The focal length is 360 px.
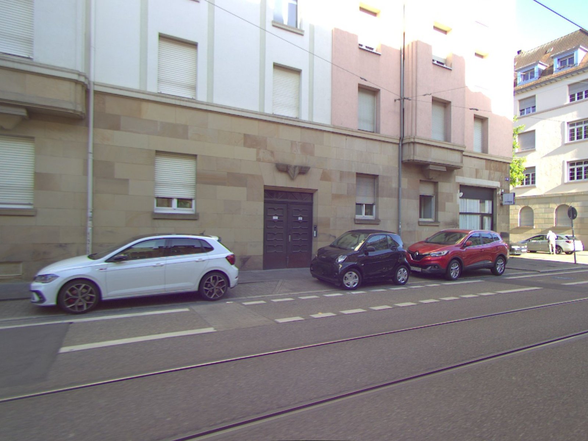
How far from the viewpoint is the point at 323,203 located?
14011 mm

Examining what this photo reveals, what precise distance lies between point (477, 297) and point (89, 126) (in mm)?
10990

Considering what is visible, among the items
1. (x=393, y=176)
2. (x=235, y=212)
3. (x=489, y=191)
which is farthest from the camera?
(x=489, y=191)

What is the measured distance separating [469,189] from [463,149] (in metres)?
2.02

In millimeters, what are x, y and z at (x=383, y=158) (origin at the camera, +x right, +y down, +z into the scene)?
(3868, -2567, 15409)

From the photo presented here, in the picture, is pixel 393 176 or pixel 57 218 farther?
pixel 393 176

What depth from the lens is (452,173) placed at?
1742 cm

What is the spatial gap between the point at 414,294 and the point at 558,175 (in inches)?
1198

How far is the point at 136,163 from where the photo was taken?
11055mm

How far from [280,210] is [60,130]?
6939mm

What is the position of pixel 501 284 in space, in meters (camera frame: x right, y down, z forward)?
(5.92, 1.74, 9.98)

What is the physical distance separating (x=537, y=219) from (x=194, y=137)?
32.5 meters

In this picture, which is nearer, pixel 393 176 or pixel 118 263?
pixel 118 263

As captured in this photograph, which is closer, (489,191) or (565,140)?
(489,191)

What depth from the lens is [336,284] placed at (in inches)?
400

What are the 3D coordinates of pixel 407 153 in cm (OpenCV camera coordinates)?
(491, -277, 1539)

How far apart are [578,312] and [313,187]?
9151mm

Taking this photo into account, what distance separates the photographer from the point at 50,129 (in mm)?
10089

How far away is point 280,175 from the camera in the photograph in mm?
13172

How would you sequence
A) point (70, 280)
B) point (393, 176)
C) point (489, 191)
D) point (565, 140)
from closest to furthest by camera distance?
point (70, 280) → point (393, 176) → point (489, 191) → point (565, 140)

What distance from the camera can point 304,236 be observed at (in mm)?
13934

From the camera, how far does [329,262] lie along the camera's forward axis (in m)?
9.84

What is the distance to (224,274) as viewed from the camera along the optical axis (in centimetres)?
855
